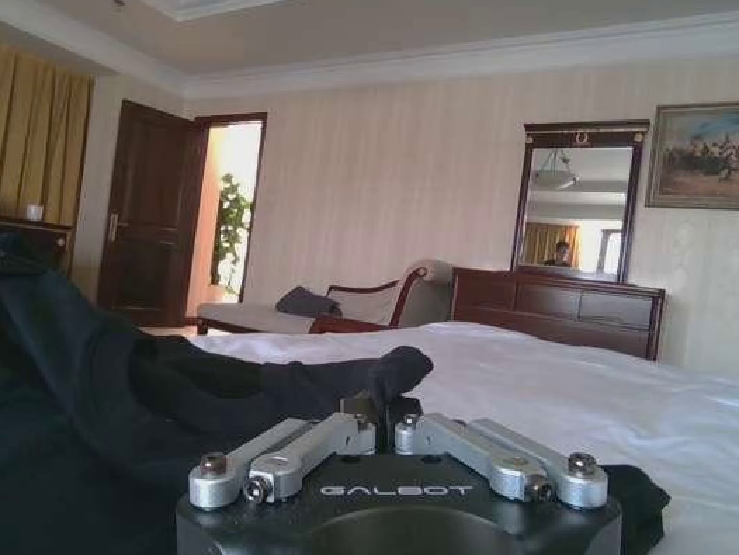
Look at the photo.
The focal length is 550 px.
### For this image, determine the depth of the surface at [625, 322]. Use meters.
2.93 m.

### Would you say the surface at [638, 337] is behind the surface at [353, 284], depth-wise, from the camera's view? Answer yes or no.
No.

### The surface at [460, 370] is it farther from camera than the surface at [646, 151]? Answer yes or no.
No.

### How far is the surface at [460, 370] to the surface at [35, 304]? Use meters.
0.59 m.

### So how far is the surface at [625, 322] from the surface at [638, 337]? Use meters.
0.10 m.

